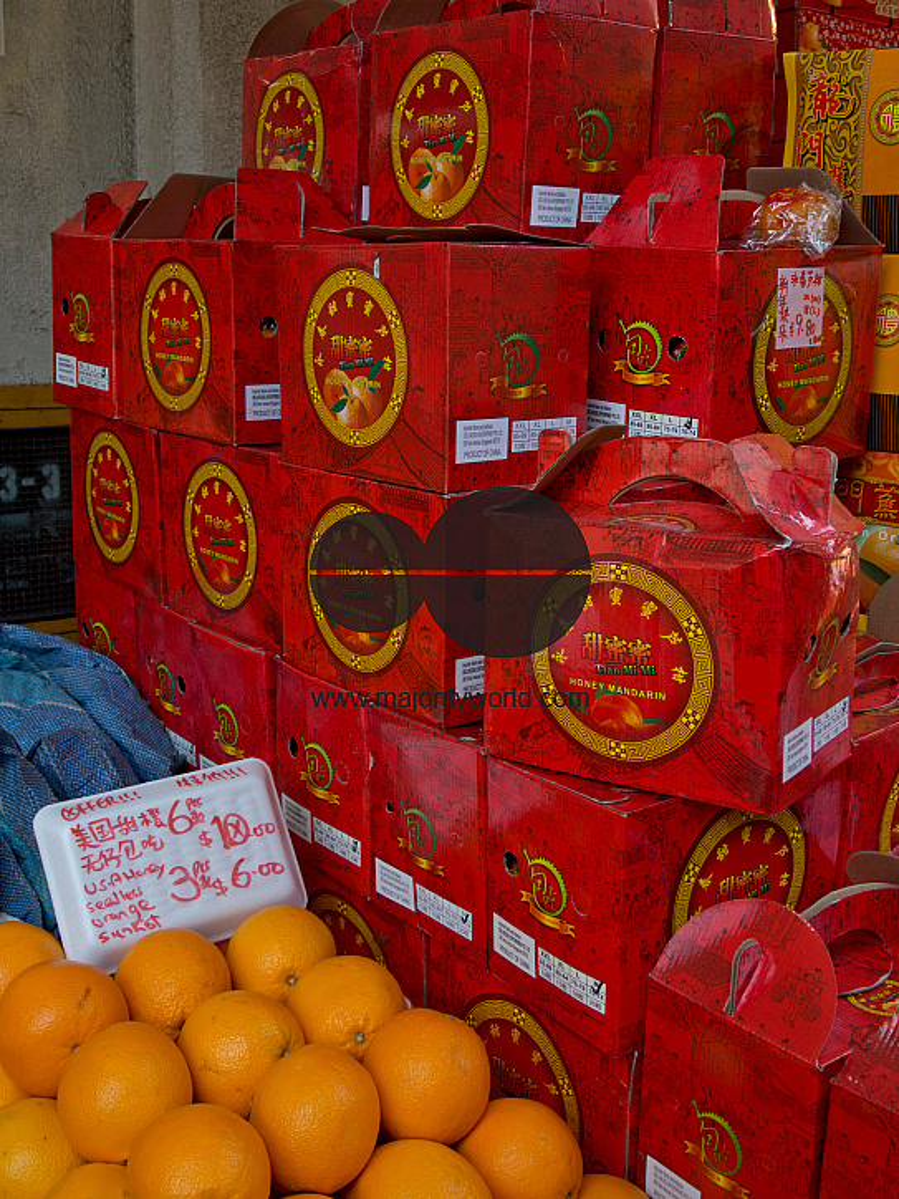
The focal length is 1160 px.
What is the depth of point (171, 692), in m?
2.04
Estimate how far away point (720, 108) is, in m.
1.73
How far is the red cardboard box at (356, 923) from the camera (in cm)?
166.4
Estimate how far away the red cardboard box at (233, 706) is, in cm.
184.8
